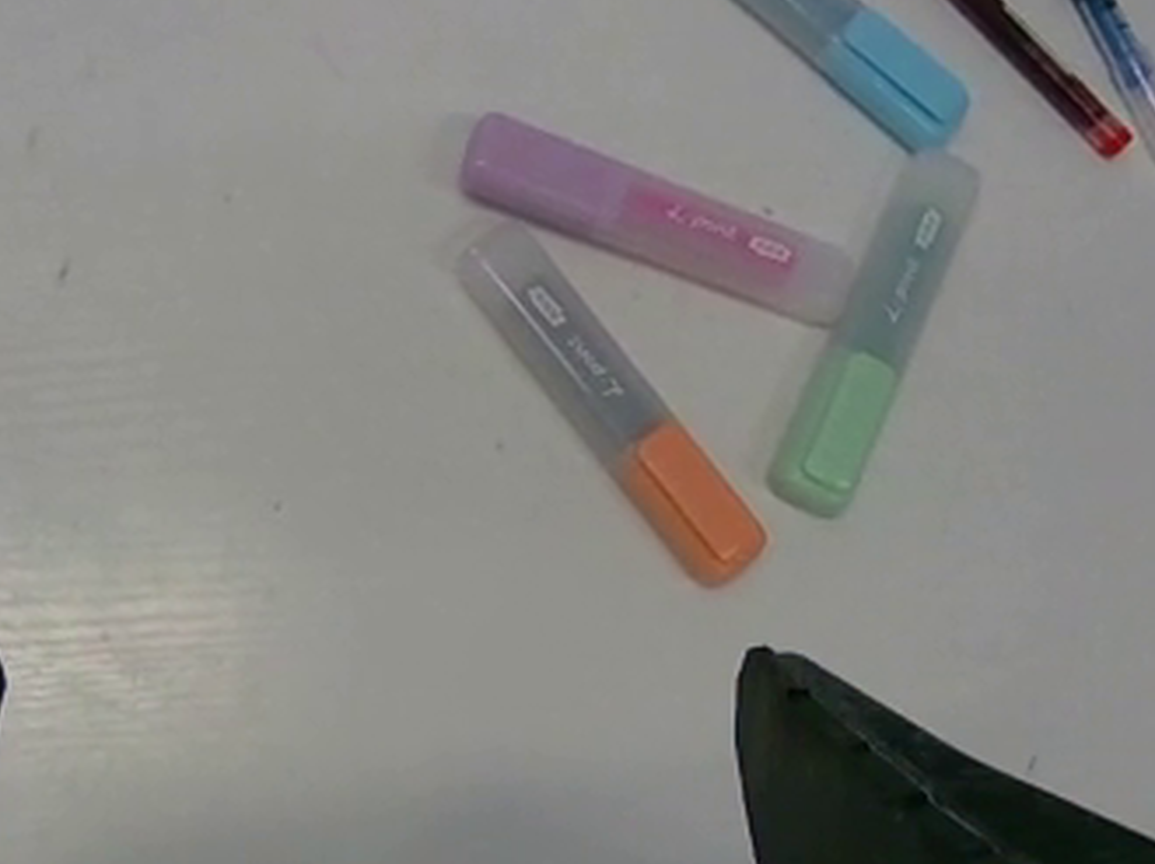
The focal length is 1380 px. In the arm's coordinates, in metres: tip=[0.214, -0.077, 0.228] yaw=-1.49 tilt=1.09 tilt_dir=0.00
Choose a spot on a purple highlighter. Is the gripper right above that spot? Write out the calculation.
Purple highlighter: at (533, 173)
Where the gripper would land: (260, 741)
Error right in the picture: about 0.071 m
Error up in the picture: about 0.157 m
Picture right, in the arm's axes = (cos(yaw), sin(yaw)) = (cos(-1.49), sin(-1.49)) = (0.081, -0.997)
Picture up, in the arm's axes = (-sin(yaw), cos(yaw)) = (0.997, 0.081)
Move = error right * picture right + error up * picture up = 0.071 * (0.081, -0.997) + 0.157 * (0.997, 0.081) = (0.162, -0.058) m
Target = tip + move = (0.214, -0.077) + (0.162, -0.058) = (0.376, -0.135) m
Distance to move = sqrt(0.162^2 + (-0.058)^2) = 0.172 m
Lined up (within 0.02 m)? 0.172 >= 0.02, so no
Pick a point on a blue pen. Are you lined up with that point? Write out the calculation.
Blue pen: at (1132, 68)
Where the gripper would land: (260, 741)
Error right in the picture: about 0.269 m
Error up in the picture: about 0.214 m
Picture right, in the arm's axes = (cos(yaw), sin(yaw)) = (cos(-1.49), sin(-1.49)) = (0.081, -0.997)
Picture up, in the arm's axes = (-sin(yaw), cos(yaw)) = (0.997, 0.081)
Move = error right * picture right + error up * picture up = 0.269 * (0.081, -0.997) + 0.214 * (0.997, 0.081) = (0.235, -0.251) m
Target = tip + move = (0.214, -0.077) + (0.235, -0.251) = (0.449, -0.328) m
Distance to move = sqrt(0.235^2 + (-0.251)^2) = 0.344 m
Lined up (within 0.02 m)? 0.344 >= 0.02, so no
